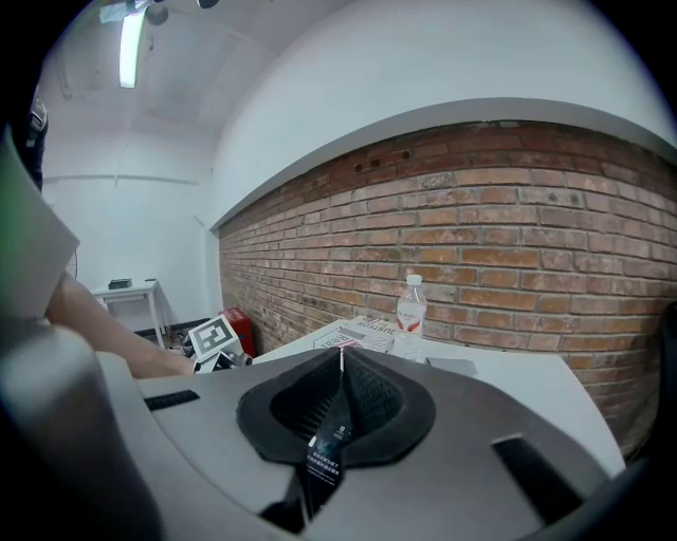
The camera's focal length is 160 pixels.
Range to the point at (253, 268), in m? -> roughly 1.226 meters
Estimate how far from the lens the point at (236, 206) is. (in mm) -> roughly 1138 millimeters
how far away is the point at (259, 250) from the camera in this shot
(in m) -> roughly 1.132 meters
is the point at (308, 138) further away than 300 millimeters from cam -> yep
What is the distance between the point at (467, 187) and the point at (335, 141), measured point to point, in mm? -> roughly 454 millimeters
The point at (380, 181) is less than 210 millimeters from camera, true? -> nope
